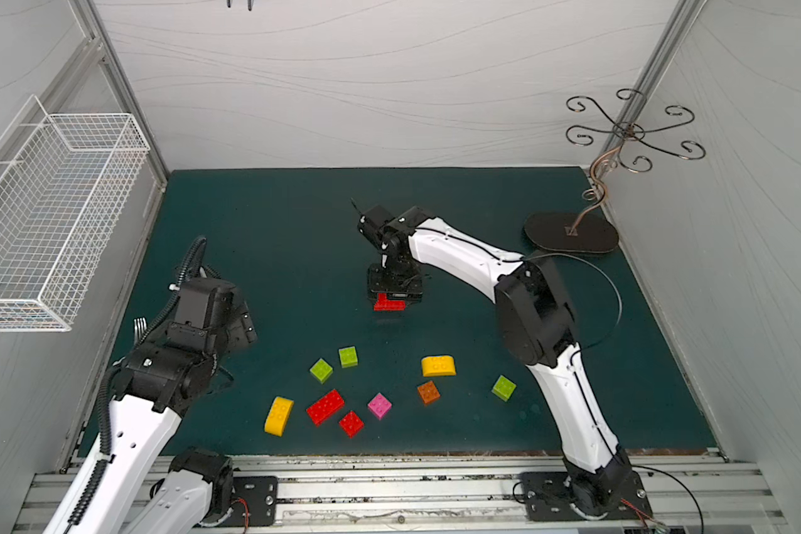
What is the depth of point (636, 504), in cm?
74.5
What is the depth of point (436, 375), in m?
0.876
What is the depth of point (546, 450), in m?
0.804
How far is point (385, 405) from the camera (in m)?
0.841
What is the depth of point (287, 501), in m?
0.763
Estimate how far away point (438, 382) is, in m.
0.874
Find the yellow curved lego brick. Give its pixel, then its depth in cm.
(432, 365), 88.7 cm
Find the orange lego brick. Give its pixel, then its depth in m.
(429, 391), 0.853 m
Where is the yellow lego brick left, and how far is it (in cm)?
(281, 408), 83.2 cm
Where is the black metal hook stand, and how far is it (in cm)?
(555, 231), 110.0 cm
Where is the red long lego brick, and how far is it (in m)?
(322, 410), 0.826 m
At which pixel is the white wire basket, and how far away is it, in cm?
(22, 240), 69.9 cm
